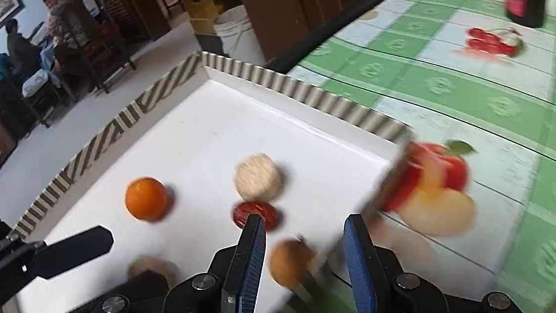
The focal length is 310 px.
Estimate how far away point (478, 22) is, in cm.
29.0
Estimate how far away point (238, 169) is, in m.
0.19
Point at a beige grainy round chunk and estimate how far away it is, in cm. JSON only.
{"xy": [257, 176], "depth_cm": 18.7}
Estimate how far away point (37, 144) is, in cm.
237.8
